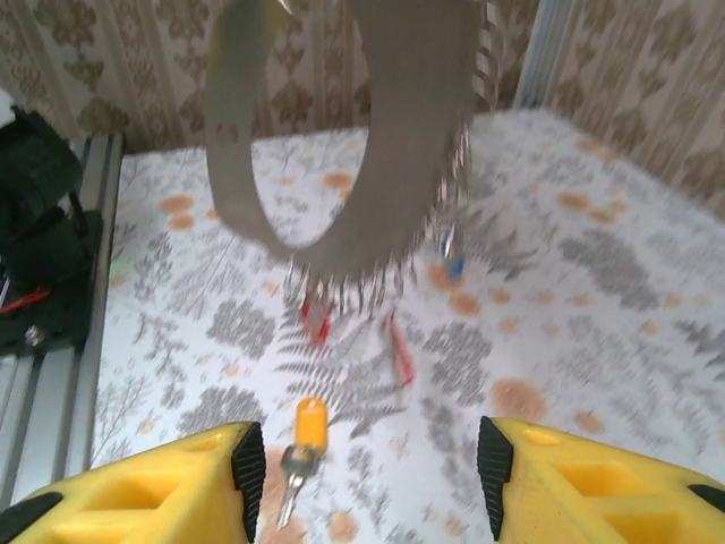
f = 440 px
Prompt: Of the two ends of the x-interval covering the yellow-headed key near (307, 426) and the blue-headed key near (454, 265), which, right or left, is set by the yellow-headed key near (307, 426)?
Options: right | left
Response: left

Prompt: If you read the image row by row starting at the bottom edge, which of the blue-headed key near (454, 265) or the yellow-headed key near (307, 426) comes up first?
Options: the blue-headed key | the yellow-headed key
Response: the yellow-headed key

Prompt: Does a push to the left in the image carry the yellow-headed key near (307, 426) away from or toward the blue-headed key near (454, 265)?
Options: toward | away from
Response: away from

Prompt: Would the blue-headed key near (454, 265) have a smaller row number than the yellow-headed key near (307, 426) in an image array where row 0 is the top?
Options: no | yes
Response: yes

